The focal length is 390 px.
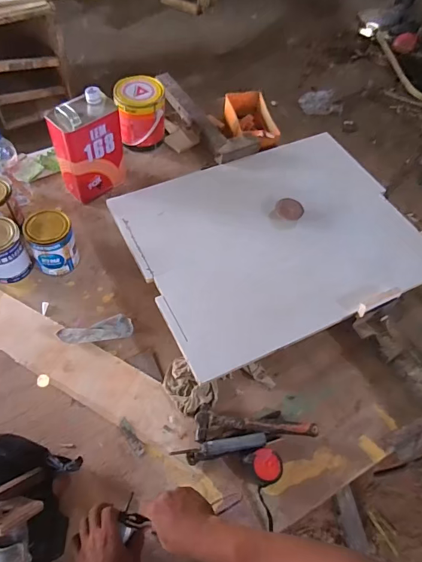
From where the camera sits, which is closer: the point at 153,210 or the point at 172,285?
the point at 172,285

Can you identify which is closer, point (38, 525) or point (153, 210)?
point (38, 525)

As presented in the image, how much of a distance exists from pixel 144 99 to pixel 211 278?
0.61 meters

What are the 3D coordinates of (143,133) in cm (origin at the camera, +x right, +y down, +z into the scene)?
(-20.6, -44.6, 118.0)

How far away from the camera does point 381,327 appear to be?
889 millimetres

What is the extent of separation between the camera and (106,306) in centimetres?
94.2

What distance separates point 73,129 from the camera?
93.0cm

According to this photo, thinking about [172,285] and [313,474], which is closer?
[313,474]

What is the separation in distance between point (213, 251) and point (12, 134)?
194.9cm

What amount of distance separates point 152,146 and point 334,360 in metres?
0.86

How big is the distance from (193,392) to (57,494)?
0.33 metres

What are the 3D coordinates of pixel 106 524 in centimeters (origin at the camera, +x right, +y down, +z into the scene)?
(-17.2, 40.4, 60.7)

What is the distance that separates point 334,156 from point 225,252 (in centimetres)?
53.2

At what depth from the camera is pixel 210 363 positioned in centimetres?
79.7

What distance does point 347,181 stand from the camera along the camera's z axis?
1.15 meters

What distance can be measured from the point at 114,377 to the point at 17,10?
1.96 m

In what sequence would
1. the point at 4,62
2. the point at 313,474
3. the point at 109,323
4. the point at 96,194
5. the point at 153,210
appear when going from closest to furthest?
the point at 313,474
the point at 109,323
the point at 153,210
the point at 96,194
the point at 4,62

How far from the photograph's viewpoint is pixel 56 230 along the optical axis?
887mm

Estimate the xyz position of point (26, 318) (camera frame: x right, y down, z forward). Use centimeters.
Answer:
(-44.1, 8.9, 88.7)

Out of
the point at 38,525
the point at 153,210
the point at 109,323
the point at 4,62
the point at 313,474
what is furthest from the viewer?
the point at 4,62

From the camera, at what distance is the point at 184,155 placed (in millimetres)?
1263

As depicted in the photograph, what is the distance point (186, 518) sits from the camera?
55.0 cm

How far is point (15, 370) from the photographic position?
0.81 metres
